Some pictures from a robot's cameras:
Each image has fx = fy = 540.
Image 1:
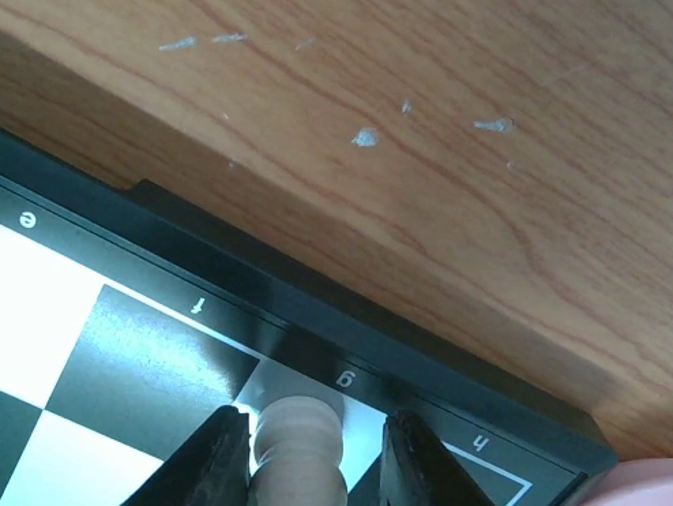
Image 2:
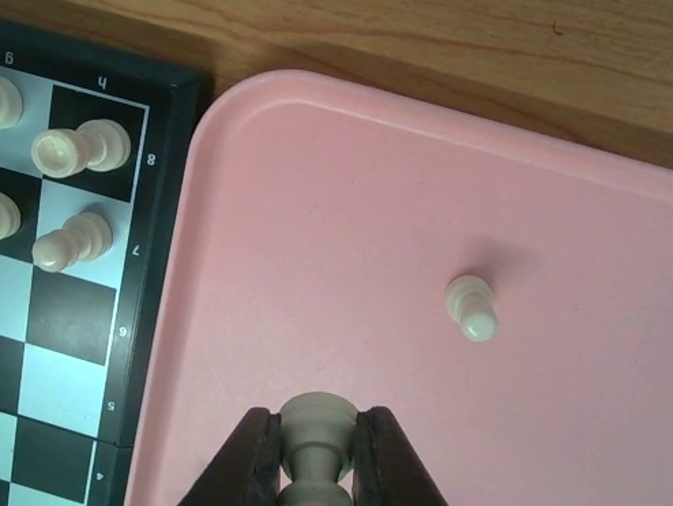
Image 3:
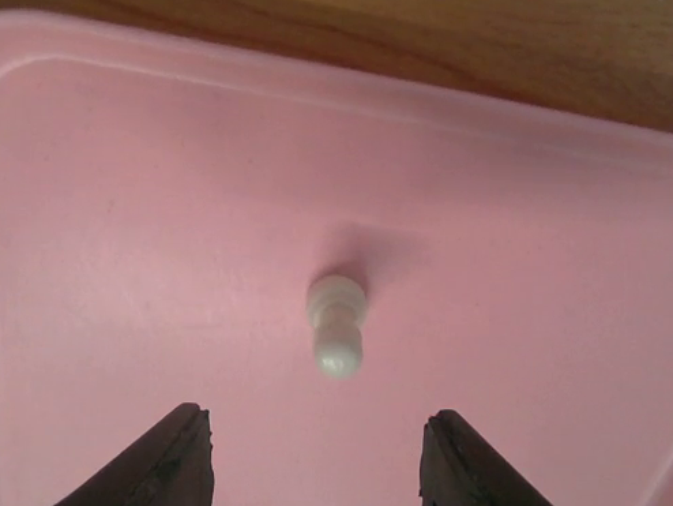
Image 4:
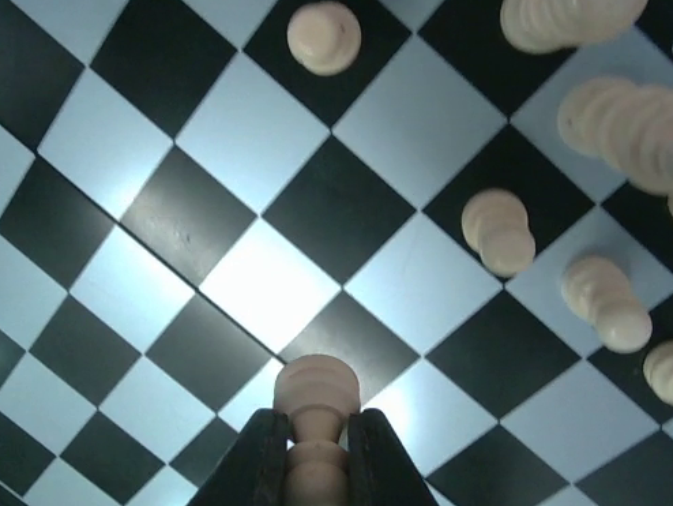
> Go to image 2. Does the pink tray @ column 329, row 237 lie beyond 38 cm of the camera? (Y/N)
N
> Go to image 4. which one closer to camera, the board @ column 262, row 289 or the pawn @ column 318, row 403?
the pawn
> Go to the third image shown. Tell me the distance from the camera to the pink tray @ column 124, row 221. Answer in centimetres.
13.0 cm
